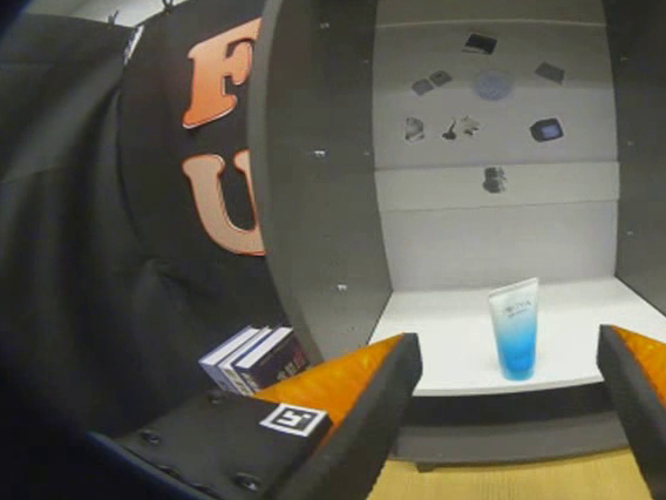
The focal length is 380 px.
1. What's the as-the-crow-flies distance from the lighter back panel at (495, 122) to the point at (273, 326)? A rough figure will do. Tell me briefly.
Just about 53 cm.
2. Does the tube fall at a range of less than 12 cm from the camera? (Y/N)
N
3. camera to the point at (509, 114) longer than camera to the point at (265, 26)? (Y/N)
Y
